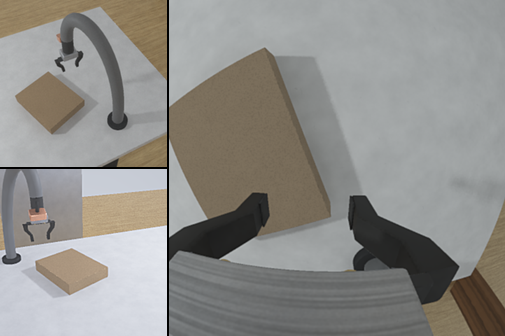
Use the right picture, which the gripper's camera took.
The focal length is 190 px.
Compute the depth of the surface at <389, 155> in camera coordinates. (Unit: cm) 30.2 cm
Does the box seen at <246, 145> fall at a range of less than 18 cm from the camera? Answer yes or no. no
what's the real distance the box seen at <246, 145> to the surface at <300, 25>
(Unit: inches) 7.7 in
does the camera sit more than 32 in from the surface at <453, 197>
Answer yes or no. no
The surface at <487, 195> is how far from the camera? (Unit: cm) 34.1 cm
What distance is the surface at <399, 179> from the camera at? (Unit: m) 0.315 m
